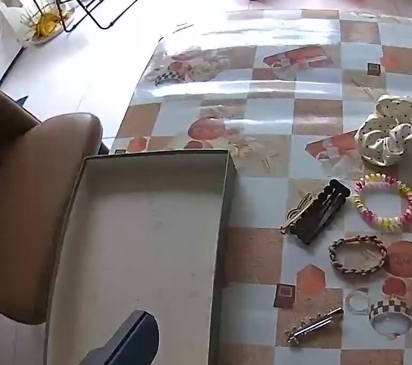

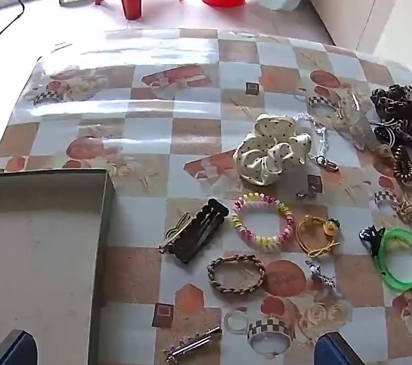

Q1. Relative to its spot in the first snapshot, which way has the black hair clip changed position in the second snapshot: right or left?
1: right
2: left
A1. 2

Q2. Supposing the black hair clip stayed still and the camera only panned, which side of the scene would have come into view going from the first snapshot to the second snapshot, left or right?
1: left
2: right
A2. 2

